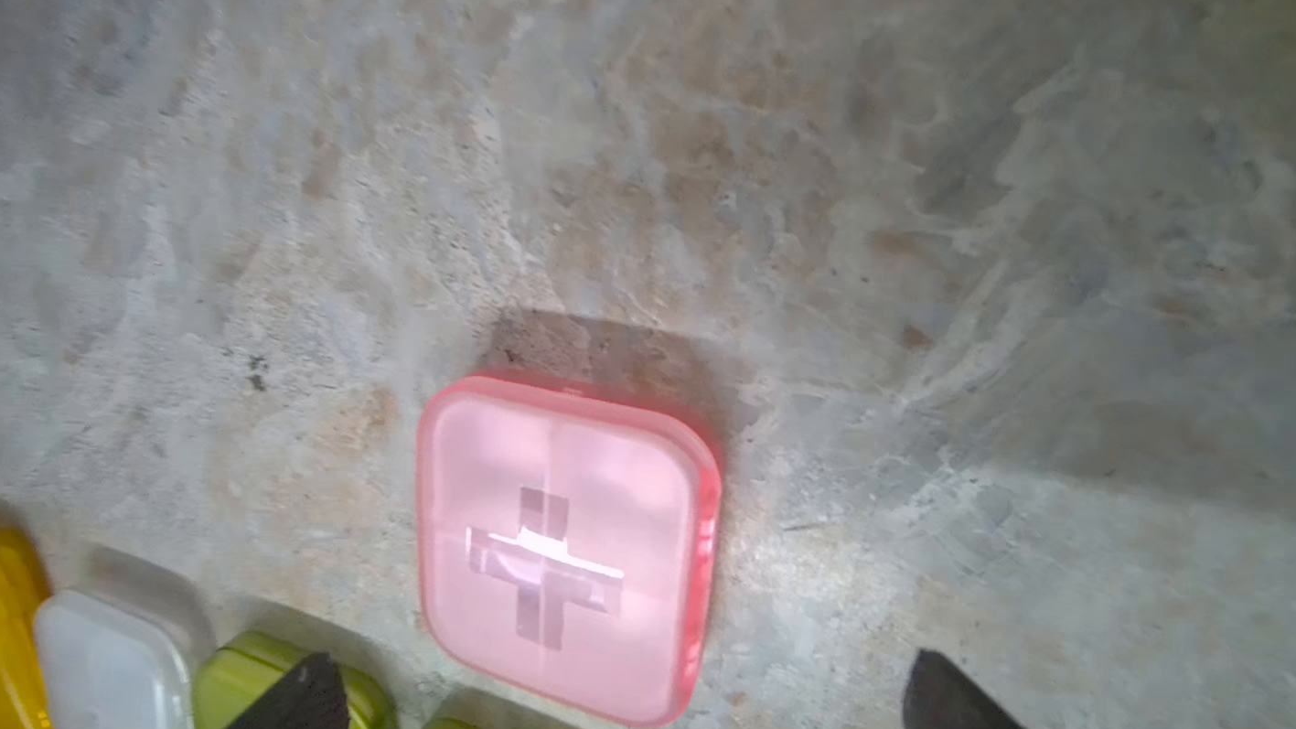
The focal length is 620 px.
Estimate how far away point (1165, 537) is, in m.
0.12
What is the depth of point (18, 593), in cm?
25.6
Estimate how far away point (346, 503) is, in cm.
19.1
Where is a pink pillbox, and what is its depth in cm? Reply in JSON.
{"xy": [563, 484], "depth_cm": 13.7}
